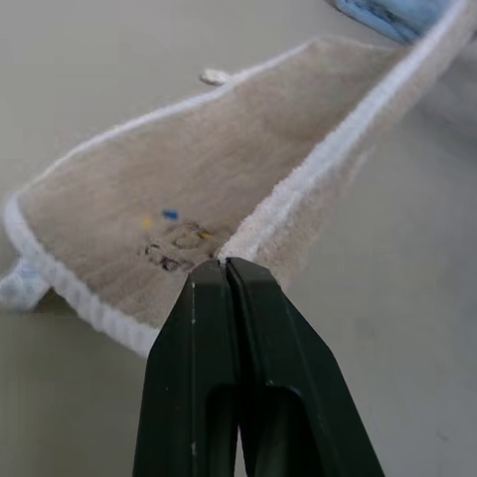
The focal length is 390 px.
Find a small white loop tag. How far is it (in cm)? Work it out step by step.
Location: (18, 286)
Edge pixels: (1, 306), (38, 271)
Span in pixels = sqrt((38 - 1)^2 + (306 - 271)^2) = 51 px
True span ≈ 2.6 cm
Depth = focal length * true span / span in pixels = 390 * 2.6 / 51 = 19.9 cm
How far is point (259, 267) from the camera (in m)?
0.08
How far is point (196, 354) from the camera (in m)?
0.06
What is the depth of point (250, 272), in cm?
8.1
